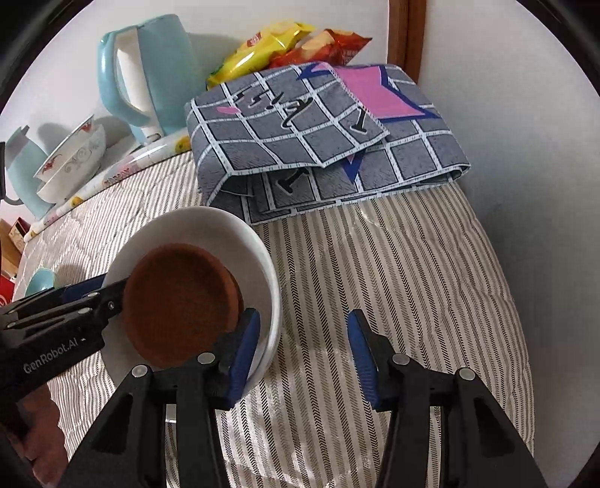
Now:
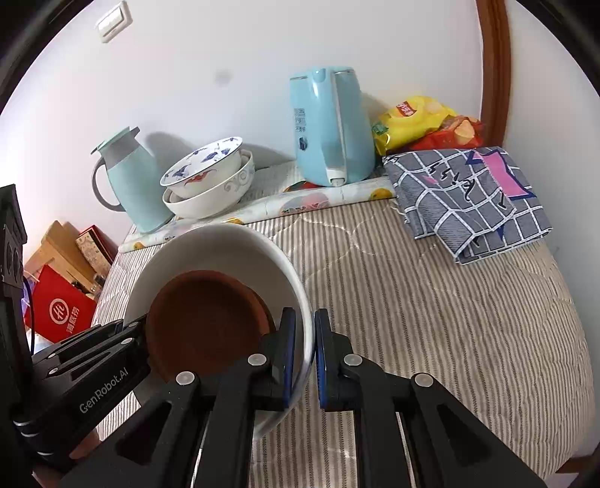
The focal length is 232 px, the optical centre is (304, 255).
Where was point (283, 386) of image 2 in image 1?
on the gripper
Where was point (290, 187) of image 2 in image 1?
[130, 154]
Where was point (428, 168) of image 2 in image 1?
[233, 96]
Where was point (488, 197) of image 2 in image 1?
[332, 119]
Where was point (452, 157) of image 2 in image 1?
[276, 74]
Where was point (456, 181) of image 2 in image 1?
[275, 104]
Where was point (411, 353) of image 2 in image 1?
hidden
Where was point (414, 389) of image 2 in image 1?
on the gripper
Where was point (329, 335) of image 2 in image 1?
on the gripper
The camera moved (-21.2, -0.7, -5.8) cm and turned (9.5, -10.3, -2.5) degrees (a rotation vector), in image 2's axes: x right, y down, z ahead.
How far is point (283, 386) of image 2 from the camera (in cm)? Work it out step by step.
Same point in image 1: it moves with the camera, so can't triangulate
Estimated depth ≈ 6.9 cm
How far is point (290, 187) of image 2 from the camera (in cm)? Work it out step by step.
Same point in image 1: (130, 154)
Lens distortion: too large to triangulate
Estimated depth ≈ 42.4 cm
